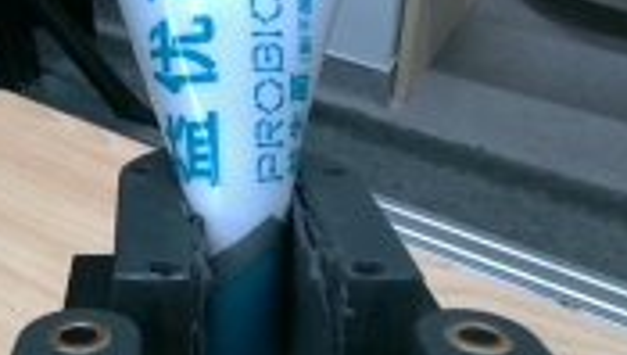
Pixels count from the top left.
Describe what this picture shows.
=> A black gripper holds a white tube with teal lettering, with a light wood-look surface and a grey floor area behind it.
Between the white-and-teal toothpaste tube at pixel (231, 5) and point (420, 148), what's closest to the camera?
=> The white-and-teal toothpaste tube at pixel (231, 5)
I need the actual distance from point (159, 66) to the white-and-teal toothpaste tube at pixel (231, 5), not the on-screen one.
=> Around 0.01 metres
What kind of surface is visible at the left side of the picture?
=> It is a light surface with a wood-grain look.
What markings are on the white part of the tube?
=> Teal Chinese characters and Latin letters
